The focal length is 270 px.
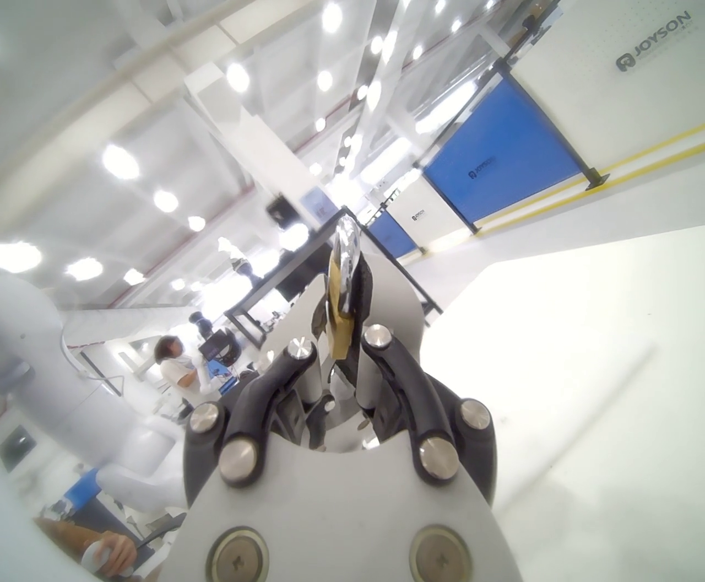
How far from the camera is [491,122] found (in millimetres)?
2194

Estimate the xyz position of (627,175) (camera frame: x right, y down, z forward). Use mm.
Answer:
(1792, -656, 1560)

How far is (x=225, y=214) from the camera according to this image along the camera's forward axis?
5236 mm

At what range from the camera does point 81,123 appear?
234.0 centimetres

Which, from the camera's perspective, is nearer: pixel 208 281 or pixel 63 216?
pixel 63 216

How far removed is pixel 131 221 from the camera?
389.0 cm

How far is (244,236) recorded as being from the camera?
579.5 cm

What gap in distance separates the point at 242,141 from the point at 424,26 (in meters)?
3.781

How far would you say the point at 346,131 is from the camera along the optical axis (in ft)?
18.282

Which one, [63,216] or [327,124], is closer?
[63,216]

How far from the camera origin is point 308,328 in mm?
131

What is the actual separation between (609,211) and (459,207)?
1912mm

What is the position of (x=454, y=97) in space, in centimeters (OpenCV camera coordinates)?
(219.1, -371.4, 530.7)

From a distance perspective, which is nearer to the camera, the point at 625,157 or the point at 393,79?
the point at 625,157

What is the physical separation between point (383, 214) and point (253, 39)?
2974 mm

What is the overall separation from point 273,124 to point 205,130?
1.091 metres

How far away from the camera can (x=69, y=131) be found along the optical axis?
7.593ft

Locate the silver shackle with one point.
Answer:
(348, 254)
